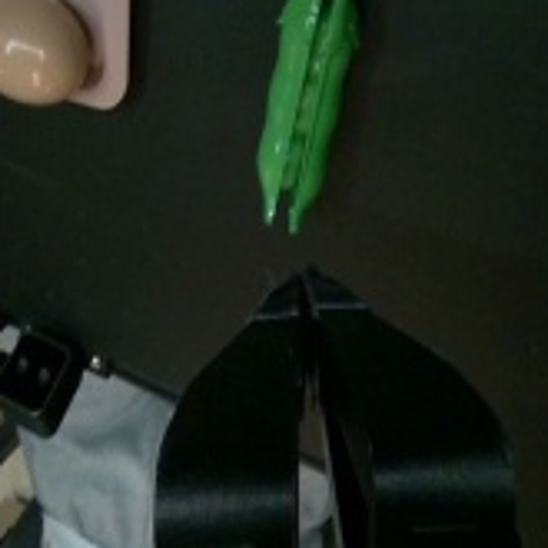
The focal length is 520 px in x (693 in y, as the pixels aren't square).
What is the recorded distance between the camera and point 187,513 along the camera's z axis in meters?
0.072

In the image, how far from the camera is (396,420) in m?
0.080

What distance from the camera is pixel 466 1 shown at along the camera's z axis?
8.23 inches

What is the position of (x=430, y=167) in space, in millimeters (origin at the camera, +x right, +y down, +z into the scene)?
(75, -38, 247)

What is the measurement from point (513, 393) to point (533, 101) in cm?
12.5

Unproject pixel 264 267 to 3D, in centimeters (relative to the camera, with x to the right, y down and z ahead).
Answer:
(-0.6, -0.3, 31.2)

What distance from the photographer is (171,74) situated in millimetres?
276

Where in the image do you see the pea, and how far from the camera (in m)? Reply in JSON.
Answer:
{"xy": [303, 94], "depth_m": 0.220}

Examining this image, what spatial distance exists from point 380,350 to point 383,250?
184mm

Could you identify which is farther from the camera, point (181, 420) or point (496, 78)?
point (496, 78)

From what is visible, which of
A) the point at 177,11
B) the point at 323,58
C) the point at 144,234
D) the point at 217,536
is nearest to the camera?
the point at 217,536

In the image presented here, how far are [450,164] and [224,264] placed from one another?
14.3 cm

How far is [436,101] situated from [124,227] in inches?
8.10

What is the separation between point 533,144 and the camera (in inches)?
8.85

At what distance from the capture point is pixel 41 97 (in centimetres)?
26.4

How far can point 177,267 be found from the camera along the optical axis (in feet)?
1.111

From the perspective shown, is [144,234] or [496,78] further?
[144,234]

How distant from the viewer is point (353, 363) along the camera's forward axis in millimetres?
95
